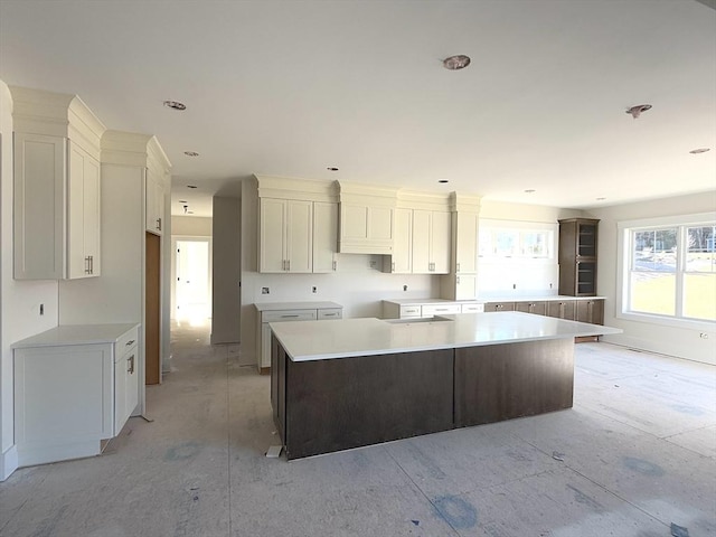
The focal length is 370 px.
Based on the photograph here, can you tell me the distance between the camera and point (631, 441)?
3.03 m

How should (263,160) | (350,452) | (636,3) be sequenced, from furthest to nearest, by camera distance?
(263,160), (350,452), (636,3)

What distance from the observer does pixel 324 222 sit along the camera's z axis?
17.1 feet

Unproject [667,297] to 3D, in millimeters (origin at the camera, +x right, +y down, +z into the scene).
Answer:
(5177, 477, 6203)

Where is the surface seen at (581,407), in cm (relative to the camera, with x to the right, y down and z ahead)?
(225, 140, 373)

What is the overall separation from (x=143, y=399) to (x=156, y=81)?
2.72 metres

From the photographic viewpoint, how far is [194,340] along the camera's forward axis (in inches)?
261

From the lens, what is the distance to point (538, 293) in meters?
7.12

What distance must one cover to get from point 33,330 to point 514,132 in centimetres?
412

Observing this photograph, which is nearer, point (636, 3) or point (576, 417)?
point (636, 3)

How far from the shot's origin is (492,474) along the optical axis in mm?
2521

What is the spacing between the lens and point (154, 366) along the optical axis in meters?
4.30

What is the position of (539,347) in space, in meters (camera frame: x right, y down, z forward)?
(1.74, 0.75, 3.54)

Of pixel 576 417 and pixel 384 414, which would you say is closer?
pixel 384 414

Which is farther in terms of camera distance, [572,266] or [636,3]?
[572,266]

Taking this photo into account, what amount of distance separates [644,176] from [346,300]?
424 cm

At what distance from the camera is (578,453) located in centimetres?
282

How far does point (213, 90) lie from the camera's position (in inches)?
96.3

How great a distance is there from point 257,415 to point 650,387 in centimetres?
449

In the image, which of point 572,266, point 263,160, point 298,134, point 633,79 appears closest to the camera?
point 633,79

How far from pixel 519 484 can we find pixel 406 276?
3901 mm

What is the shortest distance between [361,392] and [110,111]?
2.89 m

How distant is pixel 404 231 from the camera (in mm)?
5723
